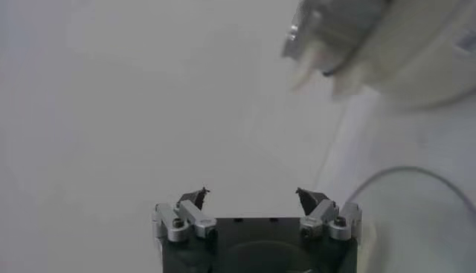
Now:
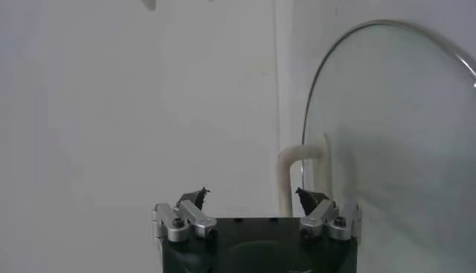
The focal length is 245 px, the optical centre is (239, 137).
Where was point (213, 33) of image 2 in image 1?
[296, 96]
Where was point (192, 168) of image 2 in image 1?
[234, 191]
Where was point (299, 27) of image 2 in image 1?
[371, 132]
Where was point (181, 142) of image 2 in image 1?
[235, 167]
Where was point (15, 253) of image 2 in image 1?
[71, 196]
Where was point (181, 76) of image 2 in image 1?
[259, 118]
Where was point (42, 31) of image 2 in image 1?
[177, 46]
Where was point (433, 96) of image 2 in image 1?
[463, 242]
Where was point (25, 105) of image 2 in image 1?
[138, 91]
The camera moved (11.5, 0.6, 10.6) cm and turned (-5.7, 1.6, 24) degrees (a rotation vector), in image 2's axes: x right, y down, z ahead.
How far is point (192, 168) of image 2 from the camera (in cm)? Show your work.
Match in image 1: (234, 191)
Lens distortion: small
With the camera's turn undone = (234, 191) rotated by (5.7, -1.6, -24) degrees = (245, 165)
Parallax in x = 245 − 192 = 53 px
Pixels from centre = 245 − 239 = 6 px
Depth = (focal length × move right − pixels from centre × move ahead) / parallax = (245 × 11.5 − 6 × 10.6) / 53 = (2817.5 − 63.6) / 53 = 2753.9 / 53 = 52.0 cm
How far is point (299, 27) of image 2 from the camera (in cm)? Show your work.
Match in image 1: (371, 132)
Lens distortion: small
With the camera's turn undone = (371, 132) rotated by (5.7, -1.6, -24) degrees = (346, 56)
Parallax in x = 346 − 299 = 47 px
Pixels from centre = 346 − 239 = 107 px
Depth = (focal length × move right − pixels from centre × move ahead) / parallax = (245 × 11.5 − 107 × 10.6) / 47 = (2817.5 − 1134.2) / 47 = 1683.3 / 47 = 35.8 cm
